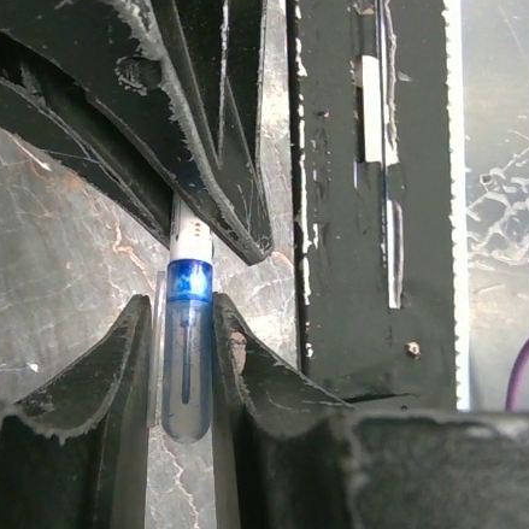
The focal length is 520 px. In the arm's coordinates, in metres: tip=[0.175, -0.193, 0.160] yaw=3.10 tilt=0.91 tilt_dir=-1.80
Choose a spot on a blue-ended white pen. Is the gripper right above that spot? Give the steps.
Blue-ended white pen: pixel (188, 278)
Spot straight below the gripper: (121, 274)
Error right in the image: about -0.002 m
Error up in the image: about 0.010 m
Image right, in the arm's axes = (cos(yaw), sin(yaw)) = (cos(3.10), sin(3.10)) = (-0.999, 0.042)
Image up, in the arm's axes = (-sin(yaw), cos(yaw)) = (-0.042, -0.999)
Move = error right * image right + error up * image up = -0.002 * (-0.999, 0.042) + 0.010 * (-0.042, -0.999) = (0.002, -0.010) m
New position = tip + move = (0.175, -0.193) + (0.002, -0.010) = (0.177, -0.203) m
Distance to move = sqrt(0.002^2 + (-0.010)^2) = 0.010 m
Lined up (within 0.02 m)? 0.010 < 0.02, so yes
